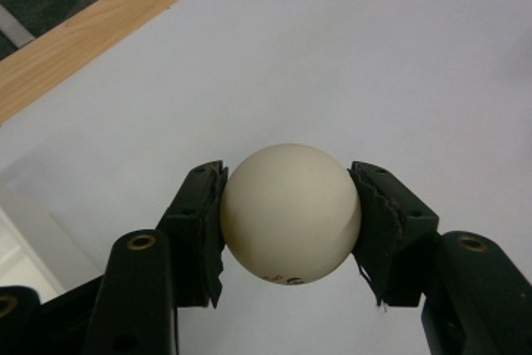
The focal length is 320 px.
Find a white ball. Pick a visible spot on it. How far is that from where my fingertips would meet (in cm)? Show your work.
Where the fingertips would meet: at (284, 199), depth ≈ 11.4 cm
White ball: at (290, 207), depth ≈ 7.5 cm
Forward = object depth - fingertip depth = 7.5 - 11.4 = -3.9 cm
Right of the fingertips ≈ -0.2 cm
Down from the fingertips ≈ 0.0 cm
Straight-line distance = √(forward² + right² + down²) = √((-3.9)² + (-0.2)² + 0.0²) = 3.9 cm
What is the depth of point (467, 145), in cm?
27.0
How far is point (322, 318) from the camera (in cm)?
21.5
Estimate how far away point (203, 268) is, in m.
0.076
